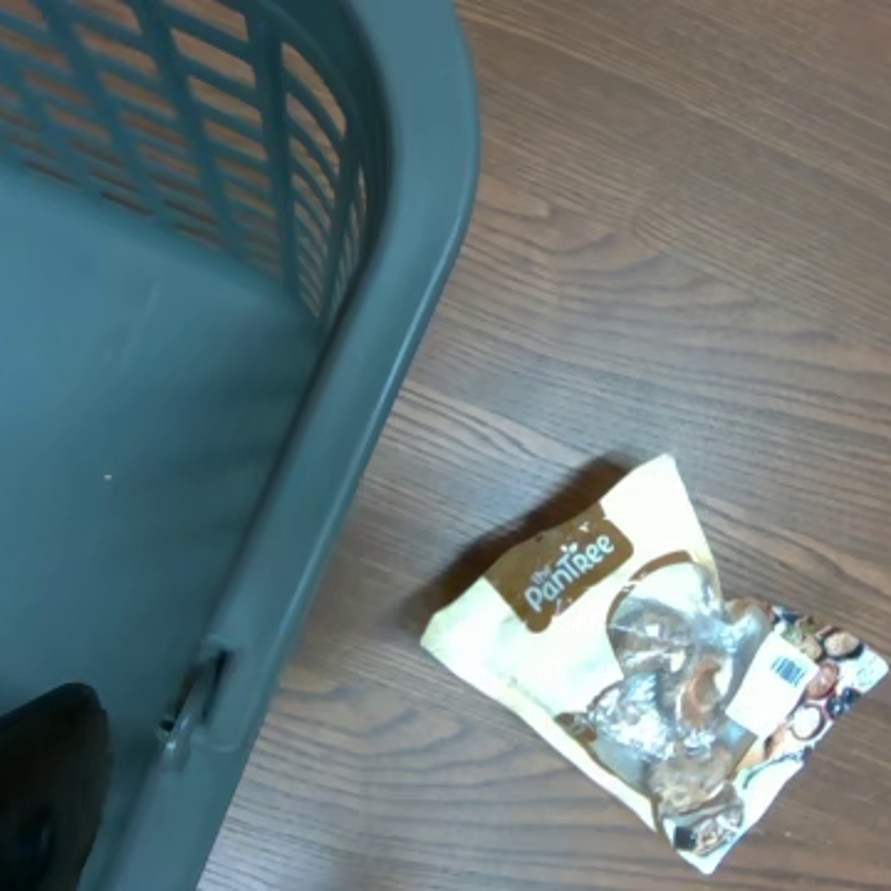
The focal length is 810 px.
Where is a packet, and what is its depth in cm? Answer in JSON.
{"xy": [684, 689], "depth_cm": 41.6}
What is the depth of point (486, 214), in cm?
44.6
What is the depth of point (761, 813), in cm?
43.8
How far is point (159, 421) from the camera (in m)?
0.400
